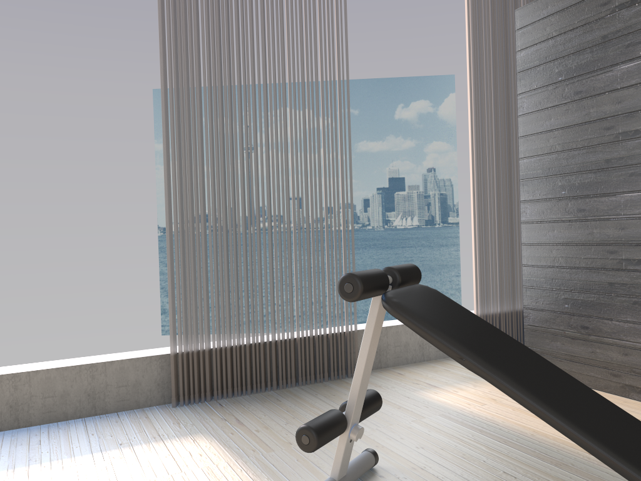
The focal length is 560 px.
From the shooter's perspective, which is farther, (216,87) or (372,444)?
(216,87)

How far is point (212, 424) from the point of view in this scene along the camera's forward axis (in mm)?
2547

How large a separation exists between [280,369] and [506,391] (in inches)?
74.5

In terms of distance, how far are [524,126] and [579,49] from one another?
1.66ft

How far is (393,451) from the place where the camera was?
2165mm

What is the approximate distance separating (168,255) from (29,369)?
829mm

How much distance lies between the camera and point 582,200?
2919 millimetres

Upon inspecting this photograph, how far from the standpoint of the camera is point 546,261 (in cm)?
314

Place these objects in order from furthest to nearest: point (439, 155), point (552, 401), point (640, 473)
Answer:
1. point (439, 155)
2. point (552, 401)
3. point (640, 473)

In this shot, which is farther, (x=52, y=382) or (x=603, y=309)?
(x=603, y=309)

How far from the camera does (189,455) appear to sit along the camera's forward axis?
219cm

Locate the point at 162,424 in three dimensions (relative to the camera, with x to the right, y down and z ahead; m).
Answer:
(-0.73, 0.85, 2.58)

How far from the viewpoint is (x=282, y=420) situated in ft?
8.44

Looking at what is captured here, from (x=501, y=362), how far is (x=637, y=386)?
5.54 ft

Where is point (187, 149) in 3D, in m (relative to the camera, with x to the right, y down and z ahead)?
(-0.69, -0.47, 2.86)

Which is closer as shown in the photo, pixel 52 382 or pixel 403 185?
pixel 52 382

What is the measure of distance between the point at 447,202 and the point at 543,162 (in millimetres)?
29737

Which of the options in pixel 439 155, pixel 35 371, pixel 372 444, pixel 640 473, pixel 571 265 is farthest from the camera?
pixel 439 155

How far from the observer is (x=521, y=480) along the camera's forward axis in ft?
6.20

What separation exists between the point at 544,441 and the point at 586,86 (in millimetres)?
1794

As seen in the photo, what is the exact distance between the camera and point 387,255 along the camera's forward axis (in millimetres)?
32412

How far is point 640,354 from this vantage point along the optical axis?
105 inches

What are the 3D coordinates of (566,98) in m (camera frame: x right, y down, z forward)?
(1.32, -0.77, 2.98)
